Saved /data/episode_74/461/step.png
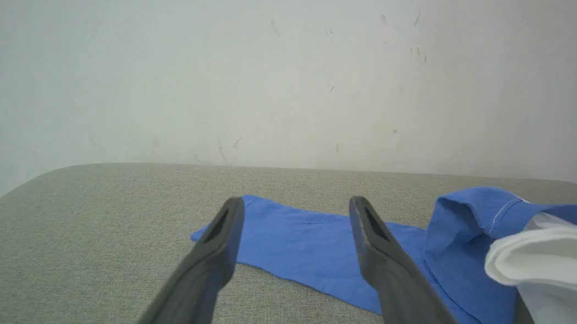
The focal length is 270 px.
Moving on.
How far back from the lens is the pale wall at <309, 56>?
54 centimetres
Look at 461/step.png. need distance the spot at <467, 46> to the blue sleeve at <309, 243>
51 centimetres
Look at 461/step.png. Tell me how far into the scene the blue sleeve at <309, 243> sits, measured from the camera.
29 centimetres
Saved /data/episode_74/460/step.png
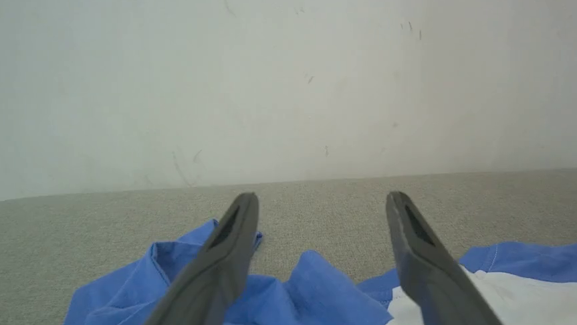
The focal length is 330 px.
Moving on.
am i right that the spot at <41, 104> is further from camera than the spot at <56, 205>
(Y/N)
Y
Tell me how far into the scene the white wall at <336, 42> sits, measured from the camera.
52 centimetres
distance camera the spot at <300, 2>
50 centimetres
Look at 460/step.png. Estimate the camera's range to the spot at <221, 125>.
58 centimetres
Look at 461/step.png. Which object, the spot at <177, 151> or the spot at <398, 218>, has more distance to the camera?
the spot at <177, 151>
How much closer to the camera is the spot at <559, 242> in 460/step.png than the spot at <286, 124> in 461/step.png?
30 centimetres
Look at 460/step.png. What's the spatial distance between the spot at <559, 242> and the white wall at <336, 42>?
40 centimetres
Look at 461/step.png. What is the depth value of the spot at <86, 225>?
32 centimetres
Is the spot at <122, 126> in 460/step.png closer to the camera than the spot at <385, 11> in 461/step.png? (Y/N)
N
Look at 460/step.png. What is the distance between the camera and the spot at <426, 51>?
52 centimetres
